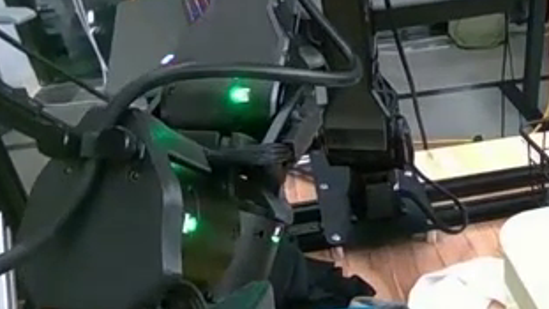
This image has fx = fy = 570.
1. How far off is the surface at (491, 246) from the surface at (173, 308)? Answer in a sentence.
The surface at (173, 308) and the surface at (491, 246) sit about 446 mm from each other.
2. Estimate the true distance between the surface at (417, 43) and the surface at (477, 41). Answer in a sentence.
Between the surface at (417, 43) and the surface at (477, 41), the distance is 394 mm.
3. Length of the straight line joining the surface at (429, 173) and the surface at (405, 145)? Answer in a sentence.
The 3D distance between the surface at (429, 173) and the surface at (405, 145) comes to 131 mm.
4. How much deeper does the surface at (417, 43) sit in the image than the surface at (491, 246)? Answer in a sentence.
The depth gap between the surface at (491, 246) and the farther surface at (417, 43) is 2926 mm.
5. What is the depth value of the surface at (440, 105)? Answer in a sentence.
The depth of the surface at (440, 105) is 2754 mm.
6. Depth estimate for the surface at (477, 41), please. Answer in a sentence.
In camera coordinates, the surface at (477, 41) has a depth of 3251 mm.
